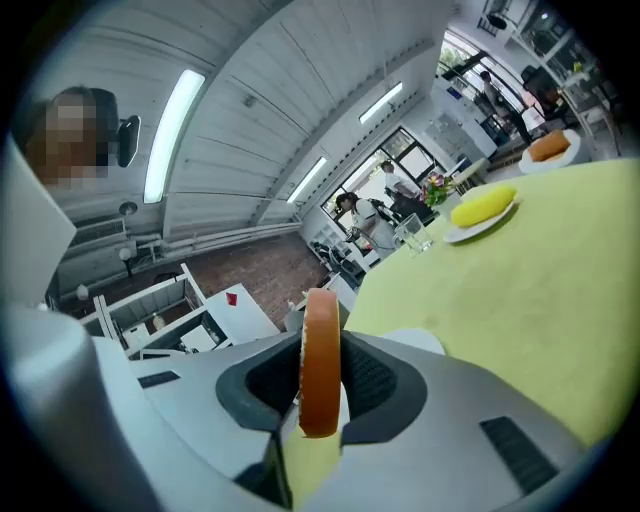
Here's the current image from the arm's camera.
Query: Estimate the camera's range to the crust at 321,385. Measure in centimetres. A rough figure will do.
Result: 7 centimetres.
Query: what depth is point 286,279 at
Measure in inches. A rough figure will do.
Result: 135 inches.
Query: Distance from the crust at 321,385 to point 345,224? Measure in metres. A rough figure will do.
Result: 4.50 metres.
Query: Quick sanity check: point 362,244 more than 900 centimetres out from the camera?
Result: Nope.
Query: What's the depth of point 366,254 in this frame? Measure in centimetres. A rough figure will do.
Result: 463 centimetres.
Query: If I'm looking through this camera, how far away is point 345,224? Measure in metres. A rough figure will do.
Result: 4.41 metres.
